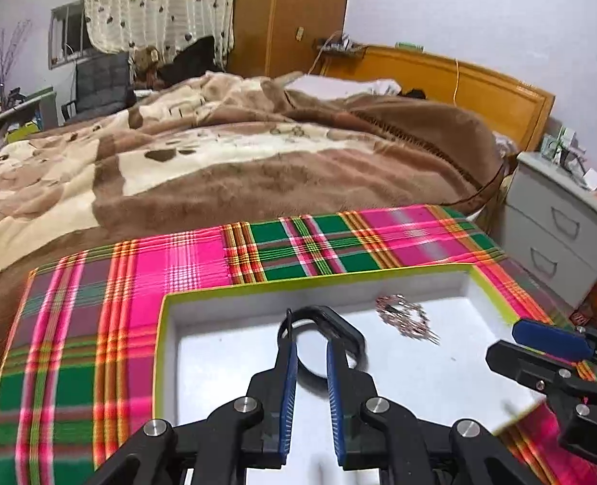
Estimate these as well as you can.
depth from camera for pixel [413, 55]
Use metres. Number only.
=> 1.25
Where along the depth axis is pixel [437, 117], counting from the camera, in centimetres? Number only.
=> 78
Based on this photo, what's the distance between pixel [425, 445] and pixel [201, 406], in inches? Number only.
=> 6
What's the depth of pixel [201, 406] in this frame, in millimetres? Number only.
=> 164
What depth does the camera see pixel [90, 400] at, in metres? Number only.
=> 0.15
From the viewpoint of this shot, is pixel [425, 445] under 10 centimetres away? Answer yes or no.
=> Yes.
